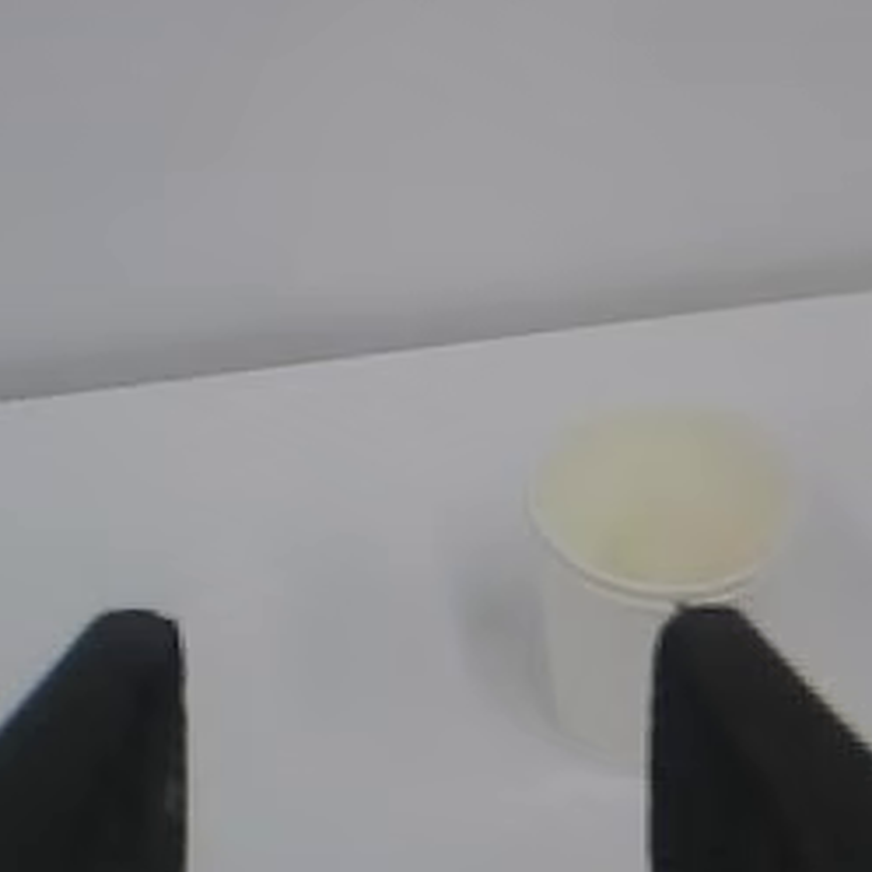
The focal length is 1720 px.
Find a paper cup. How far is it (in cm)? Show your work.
Location: (656, 506)
Edges: (550, 680), (721, 416)
Apparent span = √((721 − 550)² + (680 − 416)²) = 315 px
Actual span ≈ 8.6 cm
Distance from the camera = focal length × actual span ÷ apparent span = 1720 × 8.6 ÷ 315 = 47.0 cm
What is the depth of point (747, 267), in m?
0.667
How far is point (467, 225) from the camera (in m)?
0.634
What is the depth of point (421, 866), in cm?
45.9
